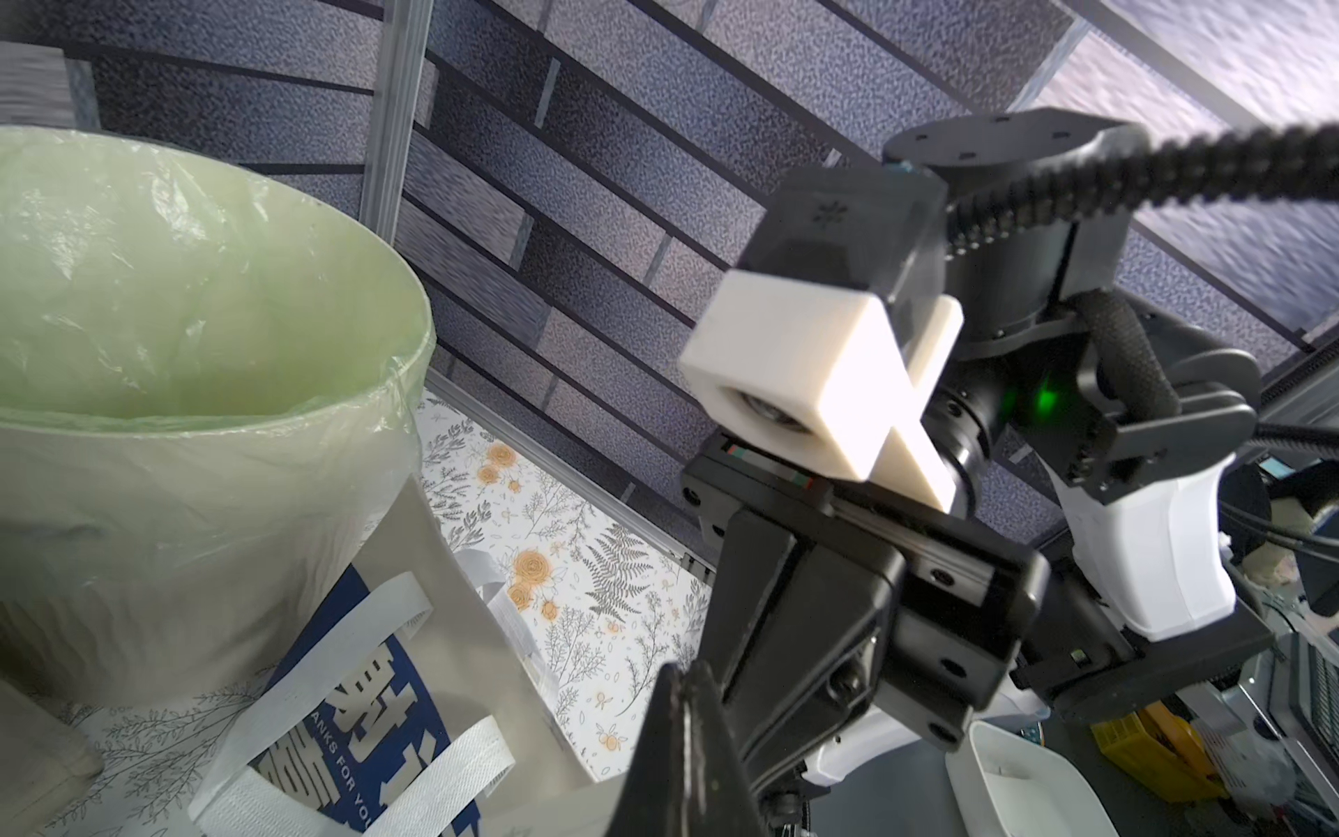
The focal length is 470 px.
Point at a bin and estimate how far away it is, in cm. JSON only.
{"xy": [216, 326], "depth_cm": 37.7}
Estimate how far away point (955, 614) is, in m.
0.128
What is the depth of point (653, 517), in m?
0.790
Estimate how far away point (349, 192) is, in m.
0.647
